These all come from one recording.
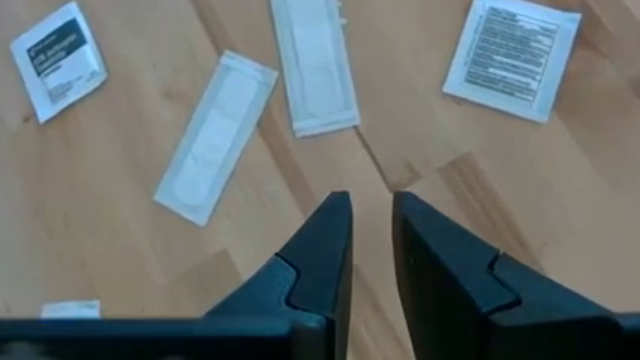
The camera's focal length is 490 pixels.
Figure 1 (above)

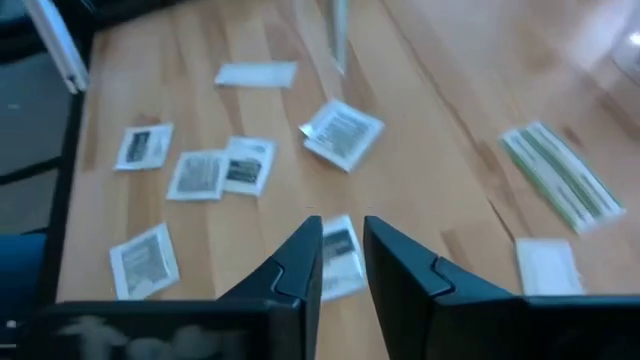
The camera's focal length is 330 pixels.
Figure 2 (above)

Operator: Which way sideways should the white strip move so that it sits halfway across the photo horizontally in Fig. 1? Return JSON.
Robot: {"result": "right"}
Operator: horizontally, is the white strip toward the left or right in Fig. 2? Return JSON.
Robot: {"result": "right"}
